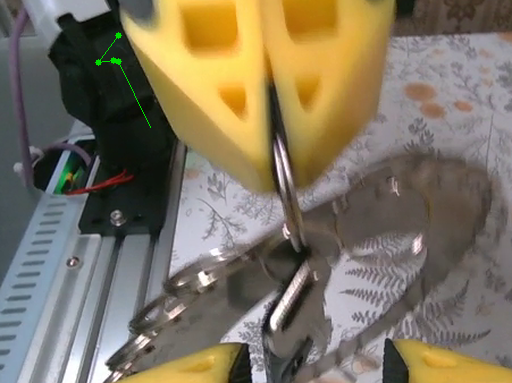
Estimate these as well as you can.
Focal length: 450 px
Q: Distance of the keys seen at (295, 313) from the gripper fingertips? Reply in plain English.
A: Straight-line range from the fingertips to the keys seen at (295, 313): 0.4 inches.
